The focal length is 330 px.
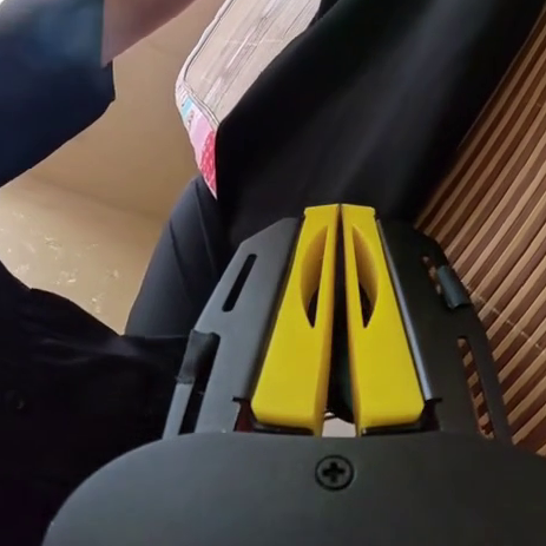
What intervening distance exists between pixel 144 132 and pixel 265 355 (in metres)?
1.783

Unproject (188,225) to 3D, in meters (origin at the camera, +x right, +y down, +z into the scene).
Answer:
(-0.139, -0.073, 0.527)

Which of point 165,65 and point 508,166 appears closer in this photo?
point 508,166

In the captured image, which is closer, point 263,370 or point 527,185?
point 263,370

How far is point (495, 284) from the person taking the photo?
0.137 metres

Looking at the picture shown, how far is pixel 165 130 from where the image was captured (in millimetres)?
1574

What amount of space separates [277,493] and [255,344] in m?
0.034

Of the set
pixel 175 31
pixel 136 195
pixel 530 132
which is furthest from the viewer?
pixel 136 195

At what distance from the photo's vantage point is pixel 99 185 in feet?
5.525

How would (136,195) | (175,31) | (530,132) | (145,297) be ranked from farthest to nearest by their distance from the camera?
(136,195) > (175,31) > (145,297) > (530,132)

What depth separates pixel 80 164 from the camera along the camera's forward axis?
5.143ft

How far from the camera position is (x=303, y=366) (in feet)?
0.233

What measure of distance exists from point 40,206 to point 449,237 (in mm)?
1752

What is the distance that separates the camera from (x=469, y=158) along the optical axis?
0.513ft

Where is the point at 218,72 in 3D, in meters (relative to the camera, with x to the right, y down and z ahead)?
(-0.134, -0.428, 0.634)

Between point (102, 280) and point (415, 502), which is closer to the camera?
point (415, 502)

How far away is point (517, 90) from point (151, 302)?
1.708 feet

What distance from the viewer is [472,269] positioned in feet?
0.485

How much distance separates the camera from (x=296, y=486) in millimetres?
48

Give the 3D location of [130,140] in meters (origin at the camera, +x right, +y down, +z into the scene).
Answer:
(-0.770, -0.652, 1.570)

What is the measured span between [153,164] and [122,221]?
354 mm

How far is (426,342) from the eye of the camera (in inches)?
2.75

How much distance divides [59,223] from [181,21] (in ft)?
3.577
